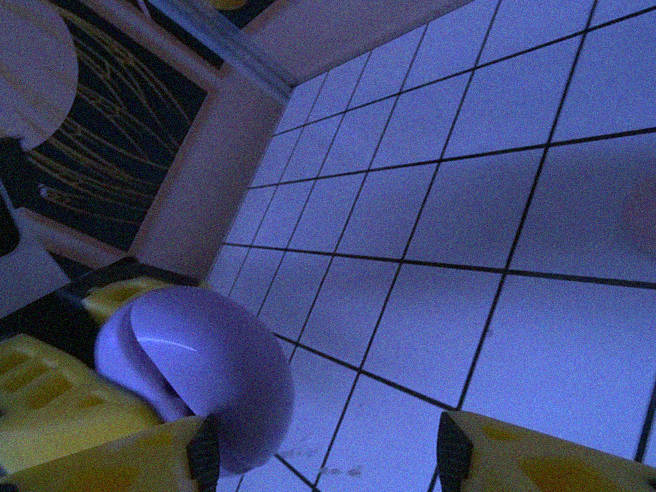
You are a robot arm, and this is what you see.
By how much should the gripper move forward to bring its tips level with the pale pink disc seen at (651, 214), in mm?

152 mm

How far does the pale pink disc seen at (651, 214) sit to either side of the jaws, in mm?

Right 171 mm

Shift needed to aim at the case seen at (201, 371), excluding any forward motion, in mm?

Left 27 mm; up 12 mm

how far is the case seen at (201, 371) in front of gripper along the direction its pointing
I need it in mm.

7 mm

